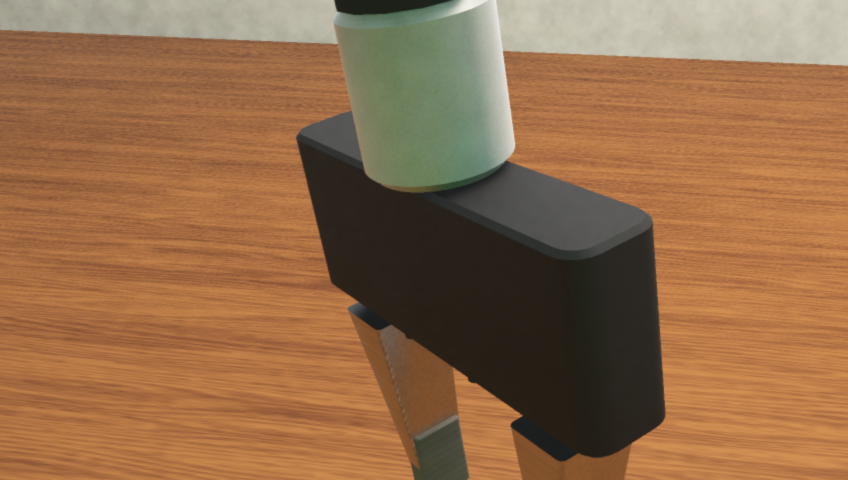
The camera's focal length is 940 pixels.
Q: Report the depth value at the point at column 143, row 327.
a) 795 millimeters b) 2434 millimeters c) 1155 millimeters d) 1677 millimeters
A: c
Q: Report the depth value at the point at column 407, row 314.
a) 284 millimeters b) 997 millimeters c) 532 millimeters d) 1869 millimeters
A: a
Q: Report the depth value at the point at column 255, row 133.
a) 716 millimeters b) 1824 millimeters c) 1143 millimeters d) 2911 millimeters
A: b
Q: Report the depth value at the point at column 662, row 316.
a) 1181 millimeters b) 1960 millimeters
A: a
